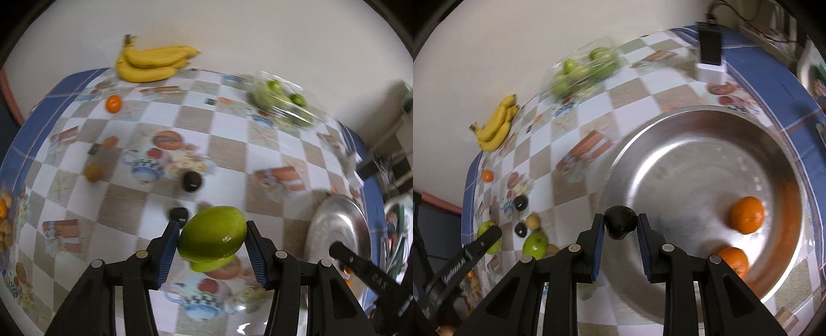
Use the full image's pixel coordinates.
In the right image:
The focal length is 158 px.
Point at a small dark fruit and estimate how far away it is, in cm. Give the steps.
Pixel: (620, 222)
Edge pixels: (616, 205), (626, 236)
Size in the image = √((626 - 616)² + (236 - 205)²) = 33 px
Real size ≈ 2.5 cm
Depth = focal length · real size / size in the image = 158 · 2.5 / 33 = 12.0 cm
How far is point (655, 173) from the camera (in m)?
0.181
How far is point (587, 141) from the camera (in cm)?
23.8
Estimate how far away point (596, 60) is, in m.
0.231
